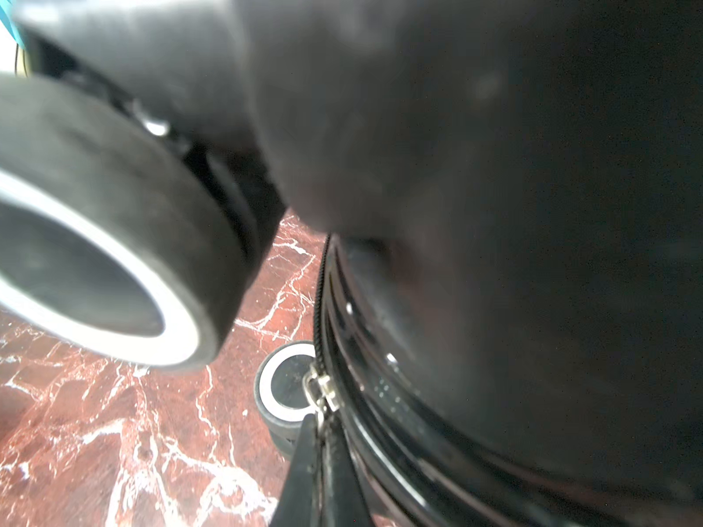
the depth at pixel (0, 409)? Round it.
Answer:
22 cm
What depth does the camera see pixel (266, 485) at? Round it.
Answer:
18 cm
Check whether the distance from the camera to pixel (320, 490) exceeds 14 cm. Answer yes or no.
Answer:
no
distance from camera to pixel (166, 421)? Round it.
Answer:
21 cm
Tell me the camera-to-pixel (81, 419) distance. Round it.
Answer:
21 cm
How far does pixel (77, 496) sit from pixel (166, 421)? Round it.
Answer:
6 cm
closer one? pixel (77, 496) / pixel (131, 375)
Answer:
pixel (77, 496)
